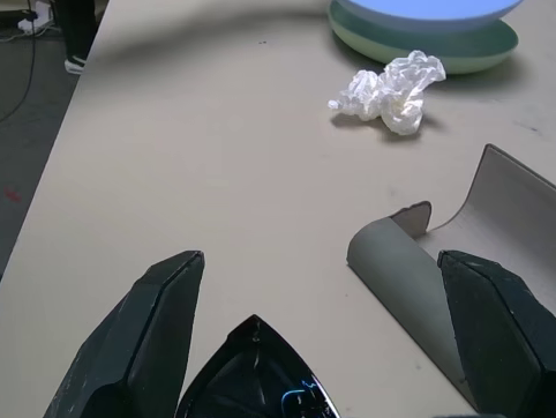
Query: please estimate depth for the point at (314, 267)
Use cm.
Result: 22.9
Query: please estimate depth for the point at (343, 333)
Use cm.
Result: 20.0
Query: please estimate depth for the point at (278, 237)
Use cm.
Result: 24.2
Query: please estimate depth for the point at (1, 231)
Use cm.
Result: 130.3
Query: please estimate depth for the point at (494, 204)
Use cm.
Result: 24.4
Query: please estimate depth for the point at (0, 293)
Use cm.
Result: 19.5
